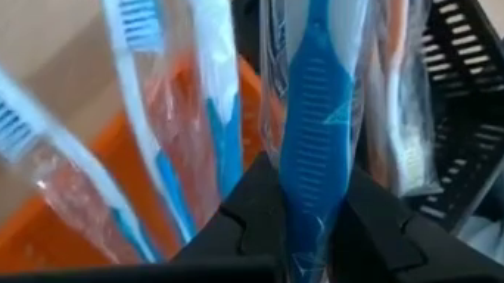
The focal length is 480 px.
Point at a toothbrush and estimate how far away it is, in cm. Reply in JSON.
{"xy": [211, 6], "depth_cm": 14.9}
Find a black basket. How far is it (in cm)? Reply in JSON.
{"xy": [482, 98], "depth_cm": 26.9}
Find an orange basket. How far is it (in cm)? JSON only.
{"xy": [34, 243], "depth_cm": 14.6}
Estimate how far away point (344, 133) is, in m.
0.075
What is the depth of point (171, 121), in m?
0.159
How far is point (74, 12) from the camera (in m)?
0.209
